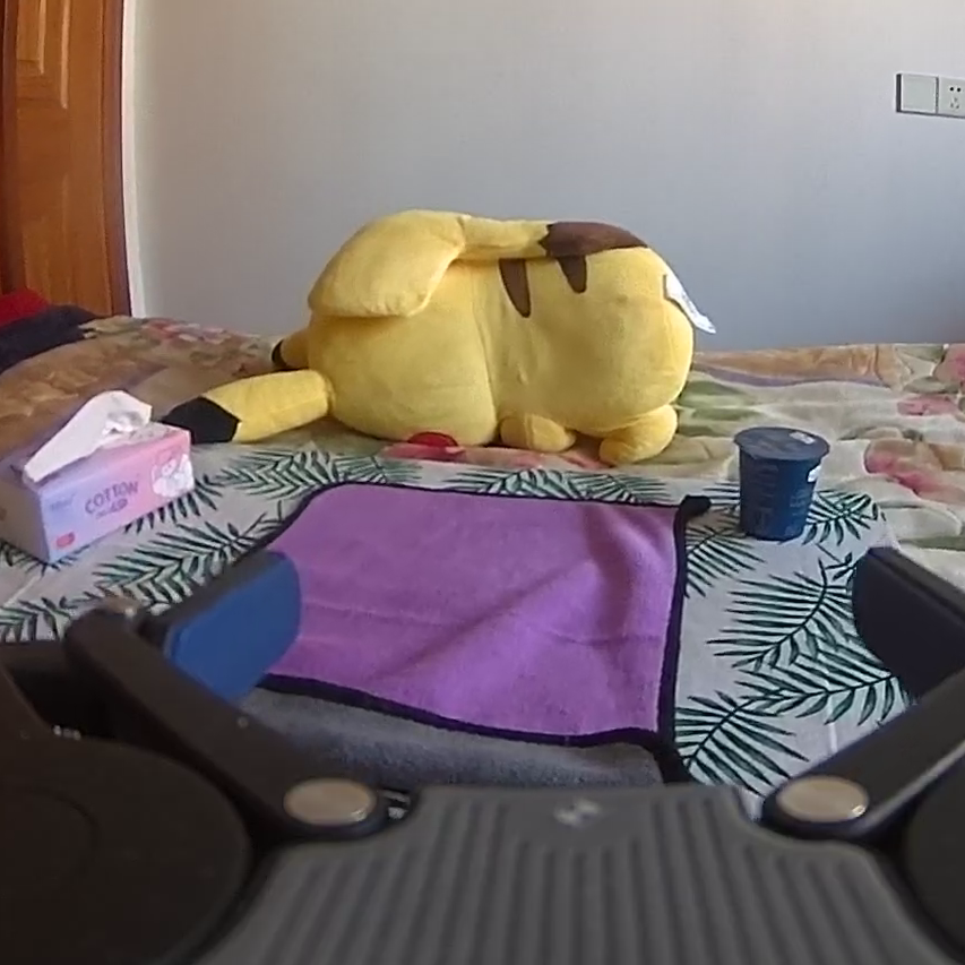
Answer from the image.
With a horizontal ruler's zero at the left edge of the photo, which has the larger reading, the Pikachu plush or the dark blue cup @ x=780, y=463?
the dark blue cup
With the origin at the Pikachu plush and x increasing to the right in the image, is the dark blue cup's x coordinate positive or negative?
positive
